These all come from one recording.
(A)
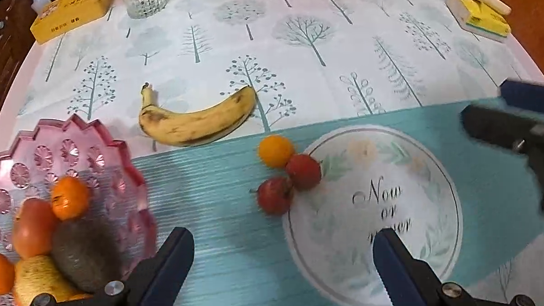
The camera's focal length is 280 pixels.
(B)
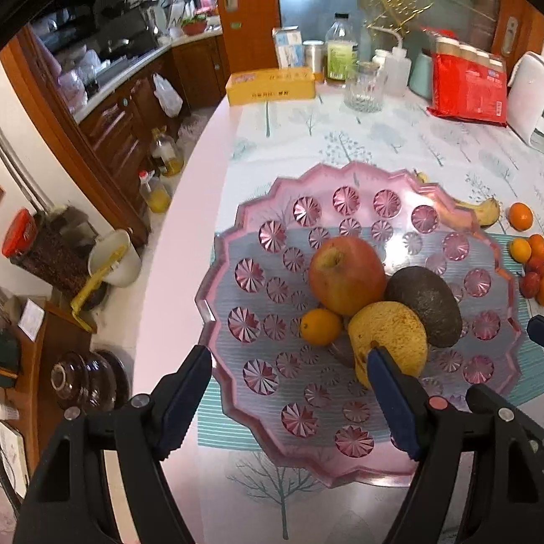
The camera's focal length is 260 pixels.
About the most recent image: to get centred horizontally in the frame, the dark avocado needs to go left.
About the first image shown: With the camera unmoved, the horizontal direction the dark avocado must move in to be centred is right.
